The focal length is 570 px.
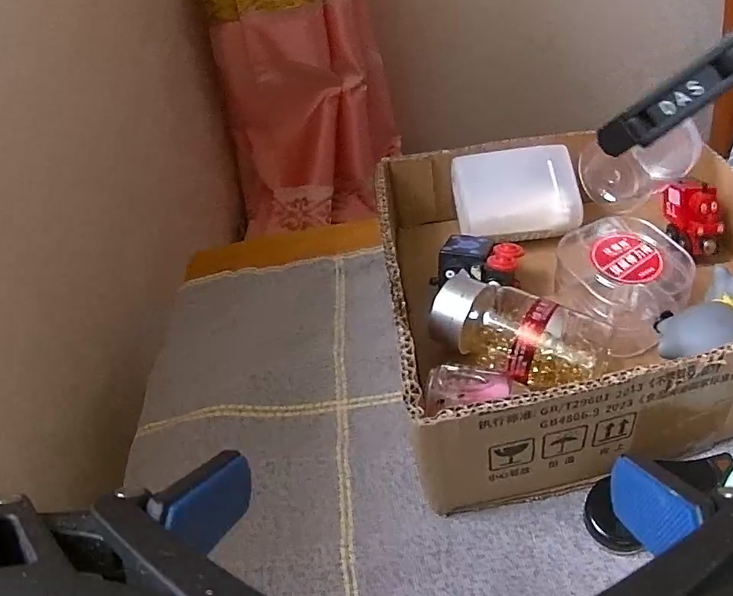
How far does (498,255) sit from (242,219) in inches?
24.01

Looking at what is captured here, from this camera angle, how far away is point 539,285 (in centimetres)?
35.7

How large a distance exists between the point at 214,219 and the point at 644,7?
0.903 meters

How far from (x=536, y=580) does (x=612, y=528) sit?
42mm

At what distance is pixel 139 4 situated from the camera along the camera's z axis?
0.515m

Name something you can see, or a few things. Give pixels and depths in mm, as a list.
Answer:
- pink curtain (294, 64): 707 mm
- bed (287, 345): 370 mm

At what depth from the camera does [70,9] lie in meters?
0.383

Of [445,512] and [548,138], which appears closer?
[445,512]

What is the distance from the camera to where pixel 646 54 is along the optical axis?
98.4cm

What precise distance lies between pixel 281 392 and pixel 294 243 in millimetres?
166

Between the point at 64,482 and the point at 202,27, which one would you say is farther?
the point at 202,27

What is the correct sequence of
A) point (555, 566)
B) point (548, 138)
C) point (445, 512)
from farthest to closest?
point (548, 138), point (445, 512), point (555, 566)

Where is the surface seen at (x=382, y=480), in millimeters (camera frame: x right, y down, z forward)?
(7, 94, 281)

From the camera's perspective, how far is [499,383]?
0.267 m

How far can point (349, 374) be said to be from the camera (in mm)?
343

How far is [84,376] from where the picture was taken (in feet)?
1.258

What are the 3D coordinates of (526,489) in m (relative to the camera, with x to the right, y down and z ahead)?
(0.075, 0.091, 0.251)

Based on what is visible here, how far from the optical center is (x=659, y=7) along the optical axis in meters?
0.918
